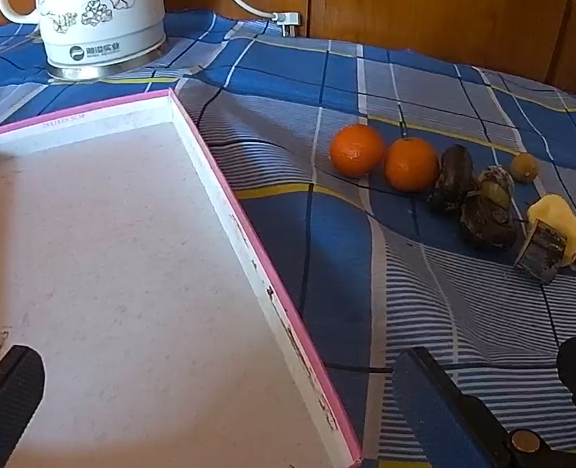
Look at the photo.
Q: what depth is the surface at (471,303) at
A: 23 cm
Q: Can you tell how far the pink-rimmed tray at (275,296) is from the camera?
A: 19 cm
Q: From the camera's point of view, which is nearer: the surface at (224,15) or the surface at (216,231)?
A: The surface at (216,231)
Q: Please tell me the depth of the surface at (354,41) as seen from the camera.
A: 56 cm
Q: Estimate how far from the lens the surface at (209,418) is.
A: 17 cm
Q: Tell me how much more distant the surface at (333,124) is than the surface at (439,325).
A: 17 cm
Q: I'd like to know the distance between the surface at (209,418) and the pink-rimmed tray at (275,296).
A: 6 cm
